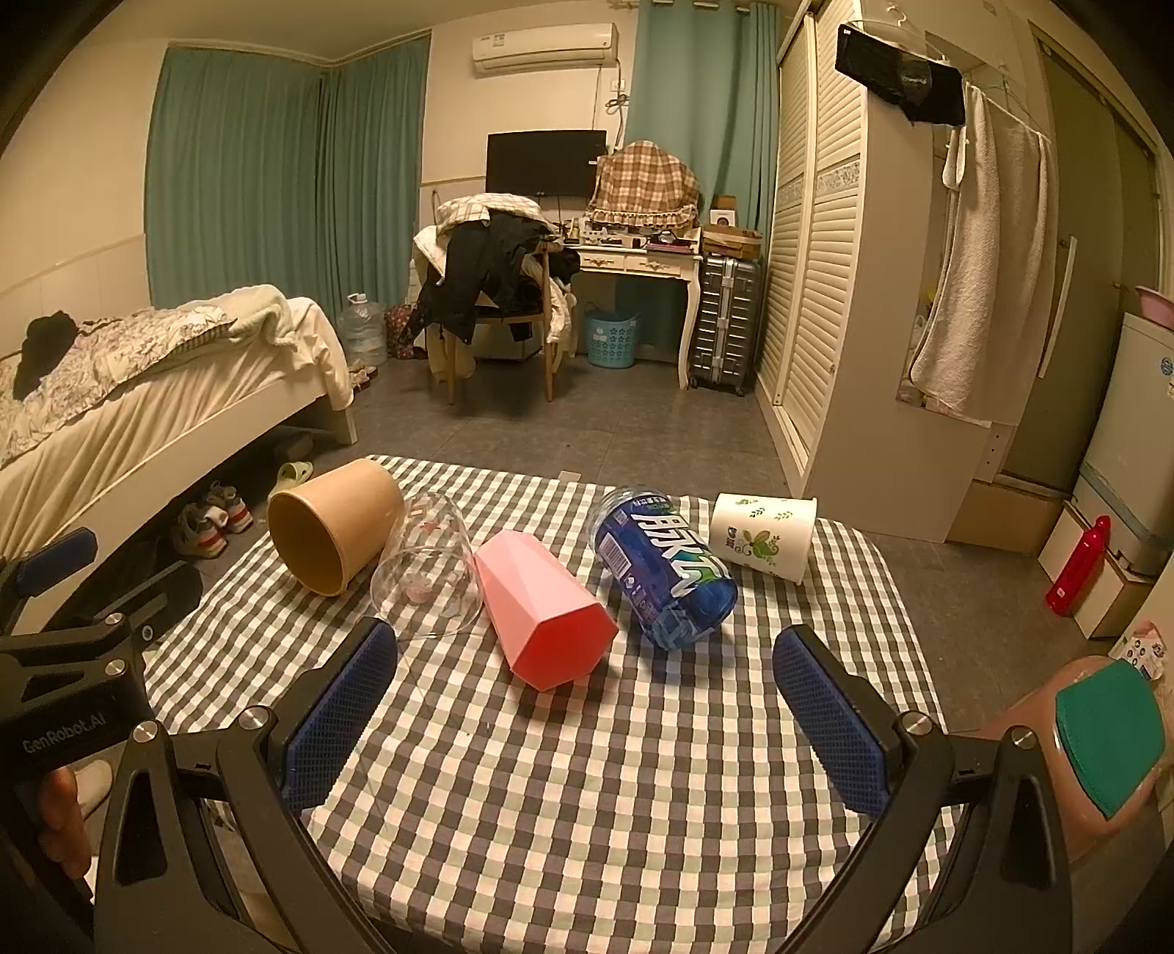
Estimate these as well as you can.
- Seen from the reverse side of a transparent slide of this photo, which side of the brown paper cup near [334, 525] is the pink faceted cup near [544, 610] on: left or right?
- Left.
- If a laser pointer's dot moved from the brown paper cup near [334, 525] to the white leaf-print cup near [764, 536] on a screen displaying this picture, would it travel left or right?
- Right.
- Making a two-panel strip of the white leaf-print cup near [764, 536] and the pink faceted cup near [544, 610] arranged as they are in the photo, which panel goes on the left, the white leaf-print cup near [764, 536] or the pink faceted cup near [544, 610]?
- The pink faceted cup.
